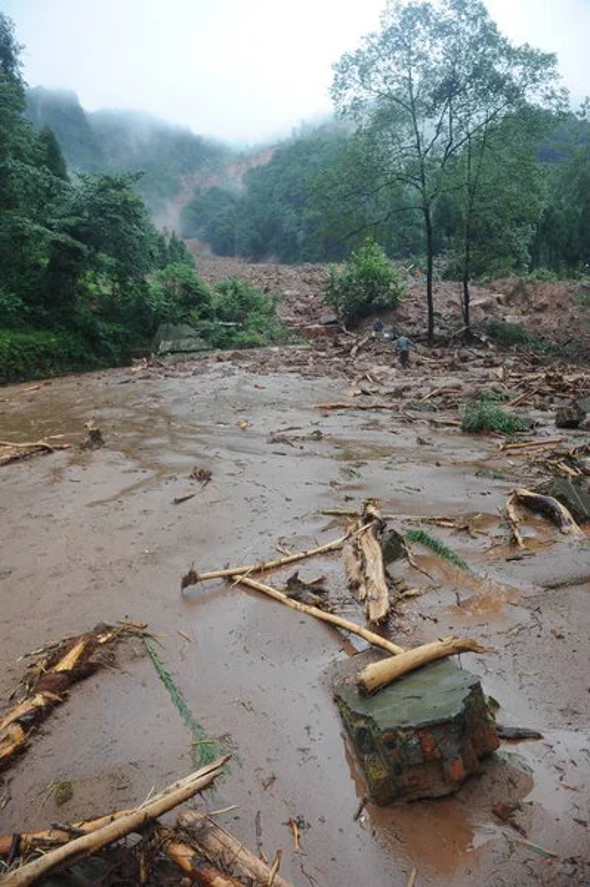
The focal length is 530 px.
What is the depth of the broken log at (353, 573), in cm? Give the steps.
Edges: (351, 539), (359, 600)
Physical size ≈ 39.6 cm
Apparent size = √((359 - 351)² + (600 - 539)²) = 62 px
Distance from the camera = focal length · physical size / apparent size = 530 · 39.6 / 62 = 338.5 cm
